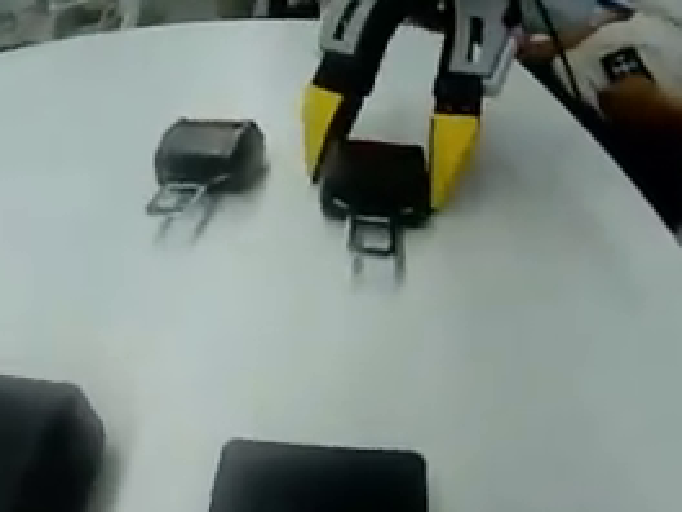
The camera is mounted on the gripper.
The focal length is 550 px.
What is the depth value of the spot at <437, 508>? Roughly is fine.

Roughly 14 cm from the viewpoint.

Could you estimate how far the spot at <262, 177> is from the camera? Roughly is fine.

28 cm, roughly.

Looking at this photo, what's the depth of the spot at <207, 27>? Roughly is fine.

About 63 cm.

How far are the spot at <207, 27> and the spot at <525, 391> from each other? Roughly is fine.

Best guess: 61 cm.

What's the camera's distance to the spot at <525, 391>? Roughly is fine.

The depth is 17 cm.

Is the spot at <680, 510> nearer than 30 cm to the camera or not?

yep

